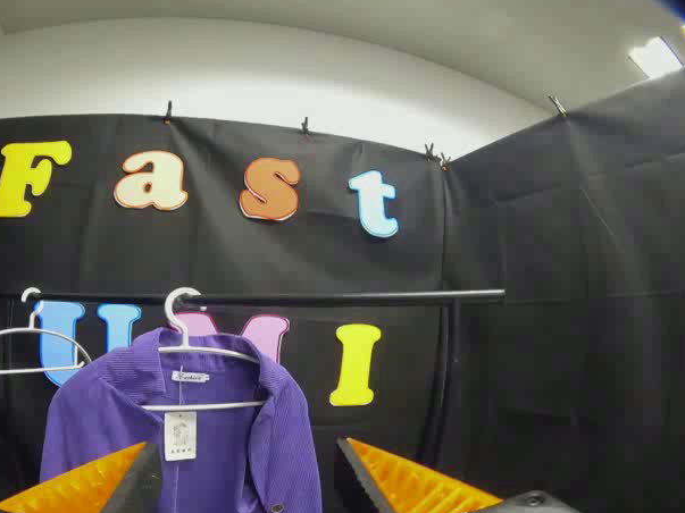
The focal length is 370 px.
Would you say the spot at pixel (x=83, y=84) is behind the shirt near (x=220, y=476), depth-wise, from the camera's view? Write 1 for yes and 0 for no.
1
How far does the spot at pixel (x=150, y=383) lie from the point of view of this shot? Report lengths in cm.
Roughly 37.8 cm.
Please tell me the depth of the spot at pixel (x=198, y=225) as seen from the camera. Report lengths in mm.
Roughly 1039 mm.
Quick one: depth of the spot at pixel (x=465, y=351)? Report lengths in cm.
Roughly 125.7 cm.
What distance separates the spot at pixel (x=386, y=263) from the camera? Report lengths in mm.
Roughly 1313 mm.
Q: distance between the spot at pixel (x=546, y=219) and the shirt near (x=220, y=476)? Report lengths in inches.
Roughly 48.4 in.
